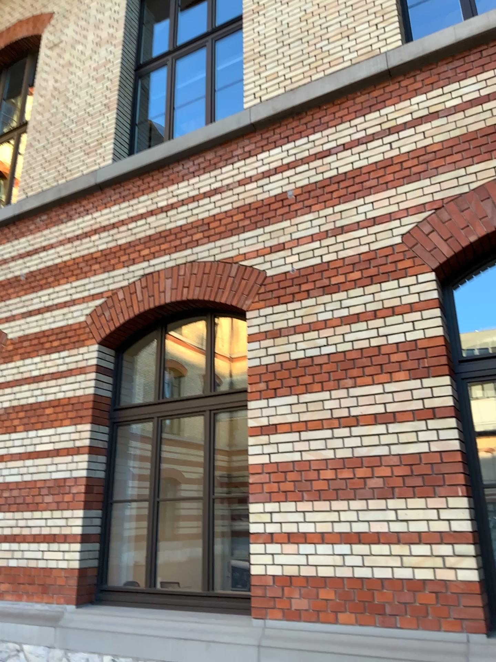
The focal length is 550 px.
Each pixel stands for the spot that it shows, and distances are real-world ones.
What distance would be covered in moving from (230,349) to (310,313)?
905 millimetres

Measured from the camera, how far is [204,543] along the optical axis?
4582 millimetres

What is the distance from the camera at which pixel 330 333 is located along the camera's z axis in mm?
4246

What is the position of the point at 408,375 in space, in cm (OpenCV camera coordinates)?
(113, 36, 386)

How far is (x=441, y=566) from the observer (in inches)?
134

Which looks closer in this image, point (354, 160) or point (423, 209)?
point (423, 209)

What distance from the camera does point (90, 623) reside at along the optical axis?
14.3ft

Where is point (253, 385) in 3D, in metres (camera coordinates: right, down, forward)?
(0.05, 0.50, 4.44)

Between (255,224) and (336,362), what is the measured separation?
1.53m

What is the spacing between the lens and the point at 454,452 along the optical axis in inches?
140

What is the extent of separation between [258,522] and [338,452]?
795 millimetres

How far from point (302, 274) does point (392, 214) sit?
2.78 ft

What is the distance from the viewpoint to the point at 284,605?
3811 mm

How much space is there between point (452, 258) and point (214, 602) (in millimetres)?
3212

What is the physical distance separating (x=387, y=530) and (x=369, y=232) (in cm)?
221

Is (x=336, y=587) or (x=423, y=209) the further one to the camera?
(x=423, y=209)

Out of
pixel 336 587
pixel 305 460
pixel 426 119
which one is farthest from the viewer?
pixel 426 119

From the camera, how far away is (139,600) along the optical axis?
4859 millimetres

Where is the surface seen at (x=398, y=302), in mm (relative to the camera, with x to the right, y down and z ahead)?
(1120, -159, 4078)

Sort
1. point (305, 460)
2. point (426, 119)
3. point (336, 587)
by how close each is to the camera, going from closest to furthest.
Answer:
1. point (336, 587)
2. point (305, 460)
3. point (426, 119)

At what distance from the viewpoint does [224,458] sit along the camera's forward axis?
472 cm

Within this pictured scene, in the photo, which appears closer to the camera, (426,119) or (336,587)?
(336,587)

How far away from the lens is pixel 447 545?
3.41 m
